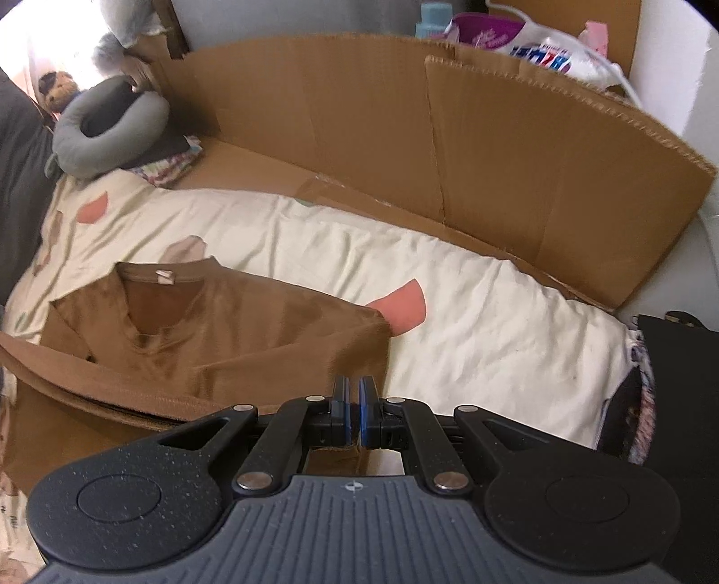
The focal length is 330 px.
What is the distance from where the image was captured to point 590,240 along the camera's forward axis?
23.4 cm

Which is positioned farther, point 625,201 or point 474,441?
point 625,201

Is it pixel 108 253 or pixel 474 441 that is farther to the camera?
pixel 108 253

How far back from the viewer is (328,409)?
0.098 m

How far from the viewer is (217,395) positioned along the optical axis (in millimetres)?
288

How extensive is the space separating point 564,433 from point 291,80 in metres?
0.493

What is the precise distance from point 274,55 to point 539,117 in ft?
1.125

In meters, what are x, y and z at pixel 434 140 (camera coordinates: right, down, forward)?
(0.075, -0.148, 0.283)

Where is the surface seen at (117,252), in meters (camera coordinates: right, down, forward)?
(-0.374, -0.074, 0.431)

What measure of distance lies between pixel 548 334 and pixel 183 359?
35.9cm

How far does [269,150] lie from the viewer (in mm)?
534

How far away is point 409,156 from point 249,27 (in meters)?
0.346

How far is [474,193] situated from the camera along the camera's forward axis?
30.6cm

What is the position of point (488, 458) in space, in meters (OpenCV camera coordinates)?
(0.029, 0.035, 0.063)

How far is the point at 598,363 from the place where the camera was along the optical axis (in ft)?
0.792

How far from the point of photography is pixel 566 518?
39mm

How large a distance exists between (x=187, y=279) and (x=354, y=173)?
25.6cm

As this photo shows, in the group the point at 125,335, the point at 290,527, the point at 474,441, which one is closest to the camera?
the point at 290,527

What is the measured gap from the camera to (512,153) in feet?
0.758

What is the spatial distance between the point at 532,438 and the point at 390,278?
278mm

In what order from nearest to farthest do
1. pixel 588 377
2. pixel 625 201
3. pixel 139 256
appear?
pixel 625 201
pixel 588 377
pixel 139 256

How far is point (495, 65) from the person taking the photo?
0.693 feet

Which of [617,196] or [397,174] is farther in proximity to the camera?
[397,174]
